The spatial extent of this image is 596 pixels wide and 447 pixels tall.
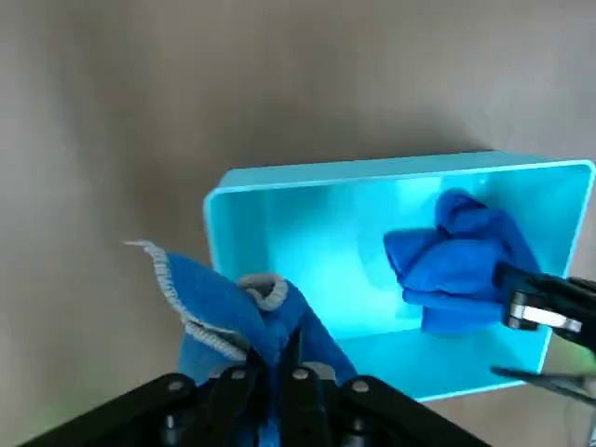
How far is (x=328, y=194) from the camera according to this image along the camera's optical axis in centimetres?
36.7

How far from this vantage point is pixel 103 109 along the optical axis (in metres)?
0.31

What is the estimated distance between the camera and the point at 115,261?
36.0 cm

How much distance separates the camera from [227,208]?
30.6 centimetres

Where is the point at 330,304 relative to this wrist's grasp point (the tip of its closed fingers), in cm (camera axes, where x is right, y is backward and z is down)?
(4.3, -25.8, 3.7)

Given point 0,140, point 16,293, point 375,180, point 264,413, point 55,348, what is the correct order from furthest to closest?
point 55,348 → point 16,293 → point 0,140 → point 375,180 → point 264,413

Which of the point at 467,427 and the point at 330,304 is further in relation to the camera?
the point at 467,427

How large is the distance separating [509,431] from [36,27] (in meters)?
0.77

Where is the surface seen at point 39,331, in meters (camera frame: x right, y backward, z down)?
(-0.271, -0.373, 0.107)

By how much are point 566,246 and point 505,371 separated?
0.483 feet

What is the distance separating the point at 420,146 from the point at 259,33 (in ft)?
0.62

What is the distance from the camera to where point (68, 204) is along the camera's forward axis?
13.08 inches

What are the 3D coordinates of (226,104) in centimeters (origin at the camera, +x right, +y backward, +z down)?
(-6.6, -32.4, -11.2)

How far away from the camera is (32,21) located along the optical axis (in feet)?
0.92

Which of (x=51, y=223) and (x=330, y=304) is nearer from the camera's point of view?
(x=51, y=223)

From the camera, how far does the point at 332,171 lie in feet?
0.98

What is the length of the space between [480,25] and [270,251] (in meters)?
0.29

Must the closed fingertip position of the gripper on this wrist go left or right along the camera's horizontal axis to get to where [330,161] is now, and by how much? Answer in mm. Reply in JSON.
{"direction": "right", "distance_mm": 38}

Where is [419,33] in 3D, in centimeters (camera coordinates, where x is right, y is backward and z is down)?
(11.0, -32.9, -17.9)

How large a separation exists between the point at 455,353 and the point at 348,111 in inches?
11.42

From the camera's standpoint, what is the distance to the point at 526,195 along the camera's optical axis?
351 millimetres

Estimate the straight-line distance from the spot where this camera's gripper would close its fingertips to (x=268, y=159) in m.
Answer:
0.23

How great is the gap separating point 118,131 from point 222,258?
15.1 centimetres

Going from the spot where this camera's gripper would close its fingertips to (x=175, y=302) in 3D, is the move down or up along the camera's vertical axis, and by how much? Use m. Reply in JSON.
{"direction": "up", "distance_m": 0.025}

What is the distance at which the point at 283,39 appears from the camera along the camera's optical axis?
0.31 meters

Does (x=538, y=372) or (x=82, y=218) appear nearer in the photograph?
(x=82, y=218)

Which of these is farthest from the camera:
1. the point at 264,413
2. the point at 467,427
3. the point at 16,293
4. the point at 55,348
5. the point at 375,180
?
the point at 467,427
